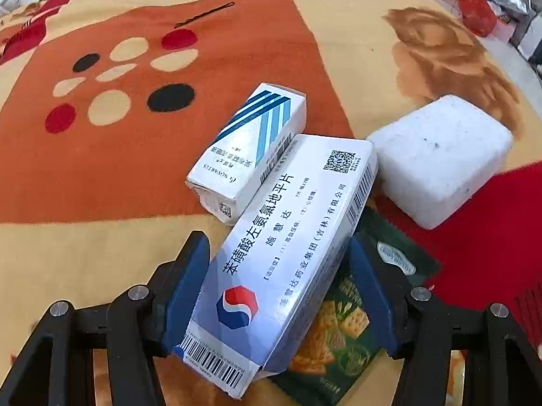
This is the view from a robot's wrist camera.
Sweeping your gaze from the left side of the picture, which of the green cracker packet @ (338, 339) or the white foam block @ (435, 159) would you notice later?
Answer: the white foam block
After trading the spots of the white foam block @ (435, 159) and the green cracker packet @ (338, 339), which way would the green cracker packet @ (338, 339) have moved in the picture, right or left?
Answer: right
